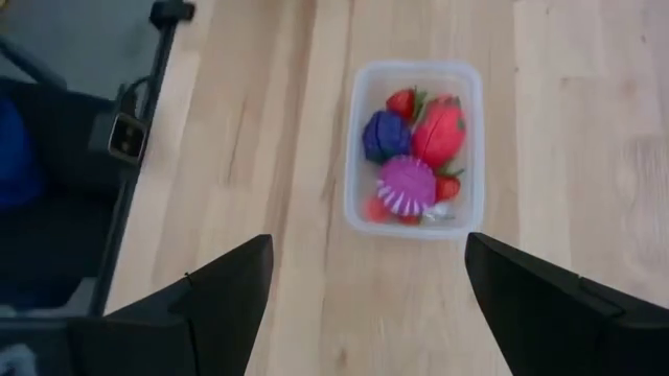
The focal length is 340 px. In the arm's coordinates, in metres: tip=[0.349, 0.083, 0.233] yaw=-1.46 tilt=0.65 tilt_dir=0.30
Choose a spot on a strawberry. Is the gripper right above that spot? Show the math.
Strawberry: pixel (405, 100)
Spot straight below the gripper: (380, 272)
Gap right in the picture ~ 0.032 m
Gap up in the picture ~ 0.171 m
Picture right, in the arm's axes = (cos(yaw), sin(yaw)) = (cos(-1.46), sin(-1.46)) = (0.111, -0.994)
Picture up, in the arm's axes = (-sin(yaw), cos(yaw)) = (0.994, 0.111)
Move = gap right * picture right + gap up * picture up = 0.032 * (0.111, -0.994) + 0.171 * (0.994, 0.111) = (0.174, -0.013) m
New position = tip + move = (0.349, 0.083) + (0.174, -0.013) = (0.523, 0.070) m
Distance to move = sqrt(0.174**2 + (-0.013)**2) = 0.174 m
Lined up (within 0.02 m)? 0.174 >= 0.02, so no
